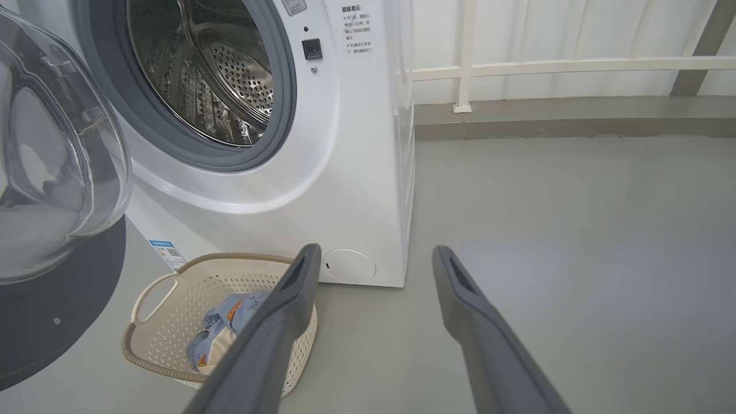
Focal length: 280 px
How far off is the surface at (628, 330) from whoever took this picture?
About 18.3 inches from the camera.

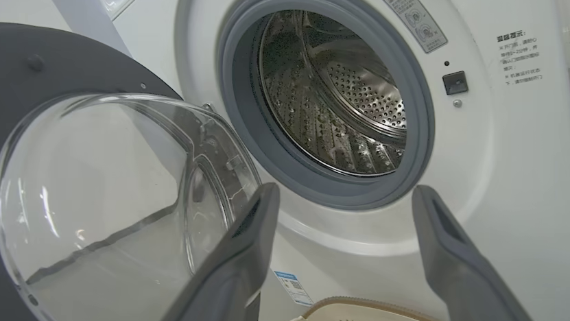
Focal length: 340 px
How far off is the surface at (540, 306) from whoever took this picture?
About 15.3 inches from the camera.

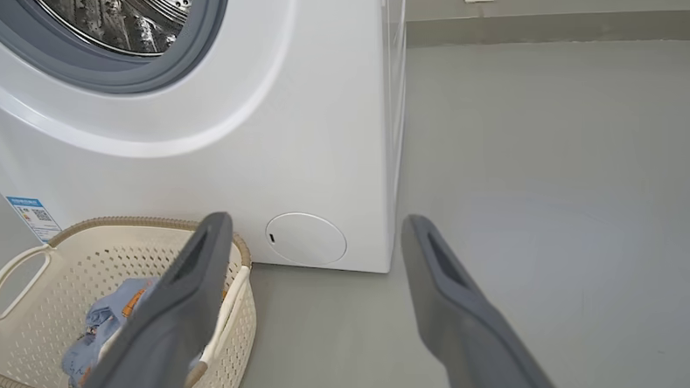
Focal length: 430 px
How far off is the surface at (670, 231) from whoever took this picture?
About 24.5 inches from the camera.

